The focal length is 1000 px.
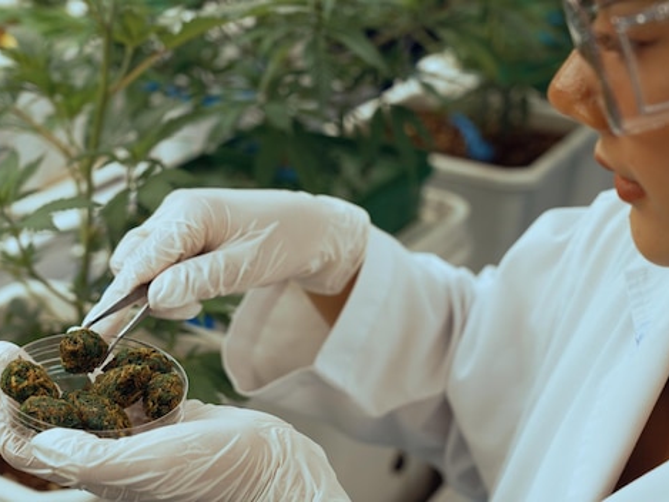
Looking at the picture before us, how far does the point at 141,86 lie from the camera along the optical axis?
124cm

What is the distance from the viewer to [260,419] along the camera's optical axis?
0.79m

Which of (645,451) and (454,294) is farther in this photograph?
(454,294)

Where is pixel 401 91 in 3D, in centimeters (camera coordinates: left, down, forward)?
(-13, -32, 199)

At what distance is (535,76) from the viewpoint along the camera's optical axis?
6.34ft

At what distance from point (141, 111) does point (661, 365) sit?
611mm

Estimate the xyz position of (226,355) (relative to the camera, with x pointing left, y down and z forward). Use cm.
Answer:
(11, 11, 106)

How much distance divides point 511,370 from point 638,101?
1.73ft

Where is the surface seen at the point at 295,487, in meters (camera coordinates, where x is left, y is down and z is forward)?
(0.03, 0.18, 0.77)

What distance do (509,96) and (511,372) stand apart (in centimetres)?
103

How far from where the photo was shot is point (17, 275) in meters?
1.05

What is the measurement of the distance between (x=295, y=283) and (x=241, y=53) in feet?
1.37

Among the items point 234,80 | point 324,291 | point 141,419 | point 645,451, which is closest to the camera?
point 141,419

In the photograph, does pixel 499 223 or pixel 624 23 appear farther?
pixel 499 223

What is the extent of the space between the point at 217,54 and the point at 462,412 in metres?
0.55

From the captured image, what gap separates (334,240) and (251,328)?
14 centimetres

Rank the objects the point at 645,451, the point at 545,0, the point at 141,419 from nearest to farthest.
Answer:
1. the point at 141,419
2. the point at 645,451
3. the point at 545,0

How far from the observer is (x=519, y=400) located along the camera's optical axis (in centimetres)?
108

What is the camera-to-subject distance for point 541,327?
3.49 ft

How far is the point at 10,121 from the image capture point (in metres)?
1.11

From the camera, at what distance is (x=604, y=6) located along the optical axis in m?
0.60

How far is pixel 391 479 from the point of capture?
1.53 metres

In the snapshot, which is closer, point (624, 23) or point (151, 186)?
point (624, 23)
